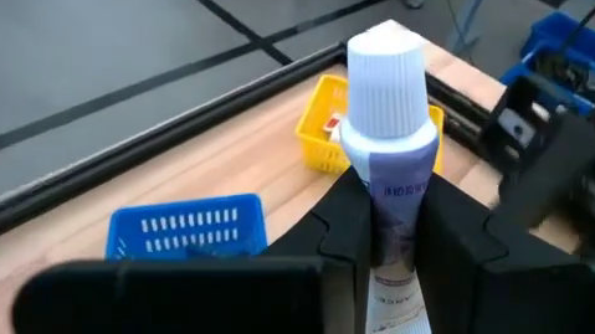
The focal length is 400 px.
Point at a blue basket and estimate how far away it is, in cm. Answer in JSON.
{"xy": [178, 230], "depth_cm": 33.6}
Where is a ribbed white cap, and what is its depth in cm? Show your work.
Position in the image: (388, 91)
Edges: (349, 79), (424, 79)
Apparent size = 424 - 349 = 75 px
Real size ≈ 1.5 cm
Depth = focal length · real size / apparent size = 400 · 1.5 / 75 = 8.0 cm
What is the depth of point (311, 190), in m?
0.430
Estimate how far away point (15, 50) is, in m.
1.676
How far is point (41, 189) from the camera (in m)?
0.350
